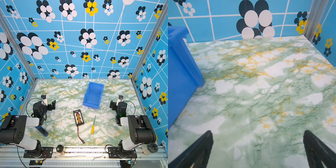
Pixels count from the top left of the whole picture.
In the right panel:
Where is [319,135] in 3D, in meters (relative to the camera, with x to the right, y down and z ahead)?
(0.116, 0.082, 0.157)

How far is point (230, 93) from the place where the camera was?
215 mm

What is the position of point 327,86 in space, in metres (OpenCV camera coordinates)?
(0.182, 0.005, 0.219)

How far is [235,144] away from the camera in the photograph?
0.508 ft

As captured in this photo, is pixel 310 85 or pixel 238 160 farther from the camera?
pixel 310 85

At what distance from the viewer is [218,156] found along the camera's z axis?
0.480 feet

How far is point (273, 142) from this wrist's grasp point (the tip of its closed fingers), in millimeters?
78

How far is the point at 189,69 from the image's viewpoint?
0.19 metres

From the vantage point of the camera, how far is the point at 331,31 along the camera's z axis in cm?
32.5

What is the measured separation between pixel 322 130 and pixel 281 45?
0.906 ft

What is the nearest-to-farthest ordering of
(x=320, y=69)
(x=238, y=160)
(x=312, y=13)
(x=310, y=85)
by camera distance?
(x=238, y=160), (x=310, y=85), (x=320, y=69), (x=312, y=13)

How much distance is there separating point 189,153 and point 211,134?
27 millimetres

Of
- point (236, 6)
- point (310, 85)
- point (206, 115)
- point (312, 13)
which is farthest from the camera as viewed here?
point (312, 13)

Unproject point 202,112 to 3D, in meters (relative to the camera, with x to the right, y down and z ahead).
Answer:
(-0.096, 0.052, 0.189)

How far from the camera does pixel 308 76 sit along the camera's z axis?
0.790 feet

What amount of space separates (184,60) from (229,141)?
156 mm

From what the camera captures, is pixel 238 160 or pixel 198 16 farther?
pixel 198 16

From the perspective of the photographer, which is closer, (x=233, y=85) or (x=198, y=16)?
(x=233, y=85)

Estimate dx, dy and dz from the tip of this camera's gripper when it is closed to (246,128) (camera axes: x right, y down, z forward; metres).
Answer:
(-0.011, 0.026, 0.073)

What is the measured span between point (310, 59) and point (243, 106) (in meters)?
0.24

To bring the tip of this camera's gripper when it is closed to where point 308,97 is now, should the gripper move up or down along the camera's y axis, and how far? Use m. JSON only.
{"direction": "up", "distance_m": 0.020}

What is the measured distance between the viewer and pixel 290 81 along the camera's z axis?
232mm

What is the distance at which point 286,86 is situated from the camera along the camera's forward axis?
0.730 feet

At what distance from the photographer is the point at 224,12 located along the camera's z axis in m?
0.35

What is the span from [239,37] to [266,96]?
31.7 cm

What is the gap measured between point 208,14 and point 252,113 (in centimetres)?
37.6

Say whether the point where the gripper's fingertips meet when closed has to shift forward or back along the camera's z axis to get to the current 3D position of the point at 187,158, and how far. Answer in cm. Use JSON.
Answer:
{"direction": "back", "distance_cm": 2.8}
